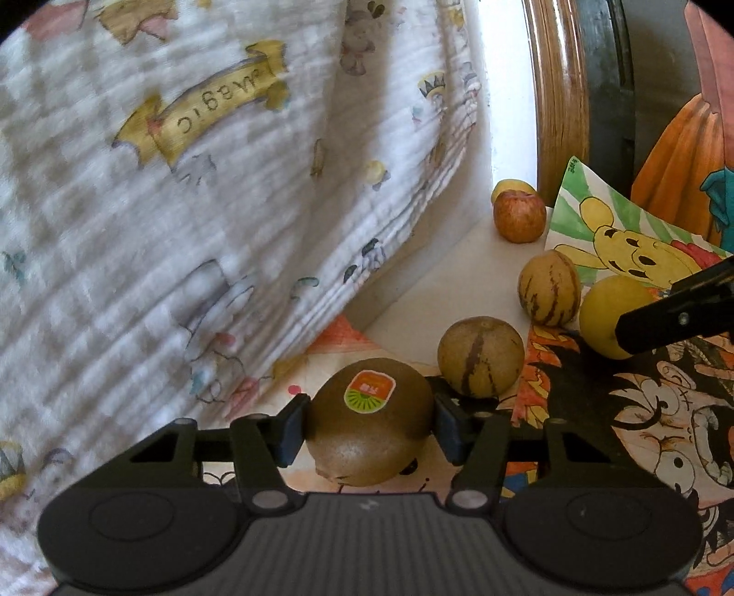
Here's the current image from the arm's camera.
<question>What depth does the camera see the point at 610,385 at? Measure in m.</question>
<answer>0.17 m</answer>
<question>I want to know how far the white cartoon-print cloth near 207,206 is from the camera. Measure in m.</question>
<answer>0.10 m</answer>
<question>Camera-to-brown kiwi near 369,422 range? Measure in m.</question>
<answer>0.12 m</answer>
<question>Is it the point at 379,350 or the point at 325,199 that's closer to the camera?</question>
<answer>The point at 325,199</answer>
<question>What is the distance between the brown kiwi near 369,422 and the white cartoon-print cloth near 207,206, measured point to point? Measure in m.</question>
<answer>0.10 m</answer>
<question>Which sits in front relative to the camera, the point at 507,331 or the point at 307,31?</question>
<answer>The point at 307,31</answer>
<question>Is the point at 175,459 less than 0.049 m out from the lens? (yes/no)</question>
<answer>No</answer>
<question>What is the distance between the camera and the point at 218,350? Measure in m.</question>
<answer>0.12 m</answer>
